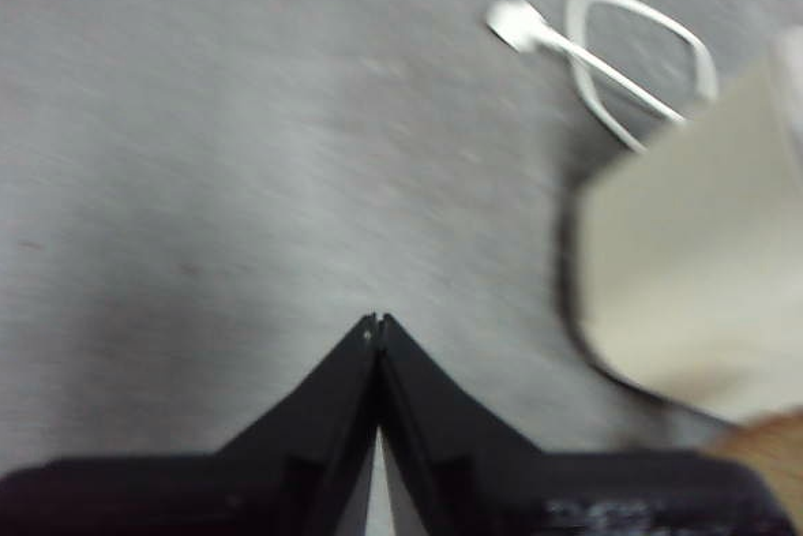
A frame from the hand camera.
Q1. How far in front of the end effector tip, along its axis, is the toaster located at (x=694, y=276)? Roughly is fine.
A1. Around 0.16 metres to go.

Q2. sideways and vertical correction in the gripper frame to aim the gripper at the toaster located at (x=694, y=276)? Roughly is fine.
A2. The gripper should go 0.16 metres to the right and 0.07 metres down.

